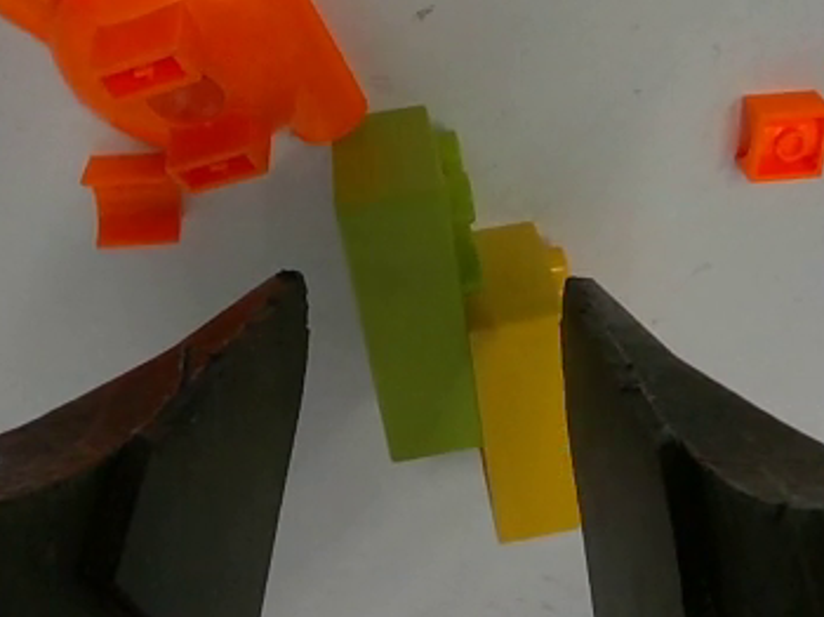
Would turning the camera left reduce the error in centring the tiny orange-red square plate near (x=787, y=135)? no
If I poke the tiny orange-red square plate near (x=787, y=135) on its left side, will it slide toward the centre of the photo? no
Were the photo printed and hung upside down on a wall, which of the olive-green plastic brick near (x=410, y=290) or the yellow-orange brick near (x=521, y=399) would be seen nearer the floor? the olive-green plastic brick
